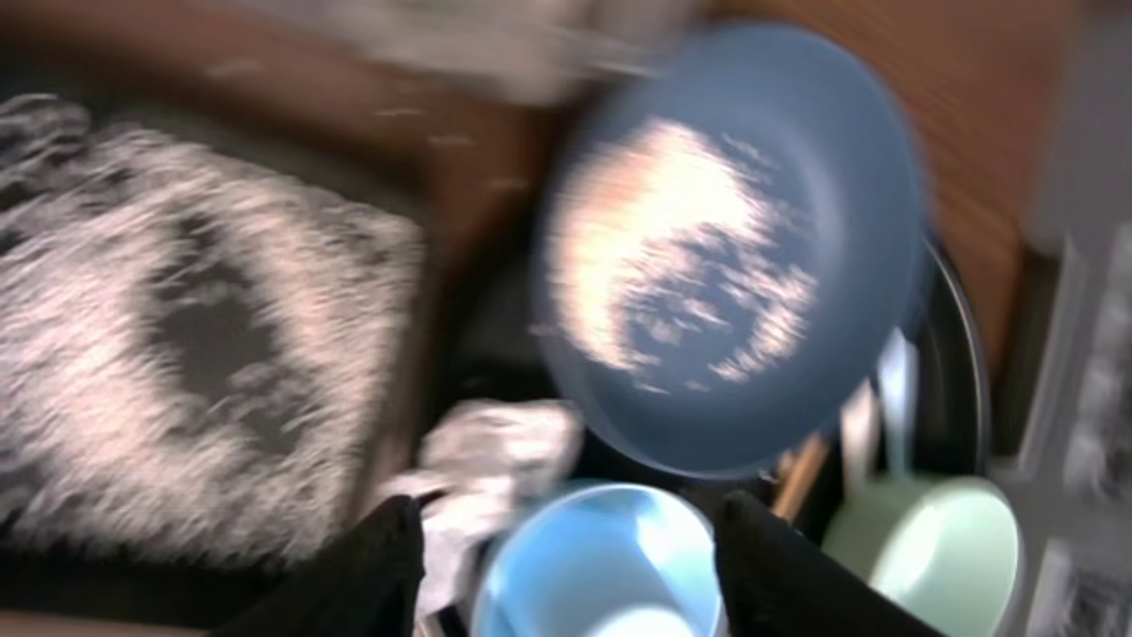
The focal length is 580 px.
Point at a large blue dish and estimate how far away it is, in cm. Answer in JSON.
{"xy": [761, 87], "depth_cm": 27.4}
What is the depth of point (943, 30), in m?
0.356
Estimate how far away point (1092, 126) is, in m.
0.372
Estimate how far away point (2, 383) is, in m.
0.217
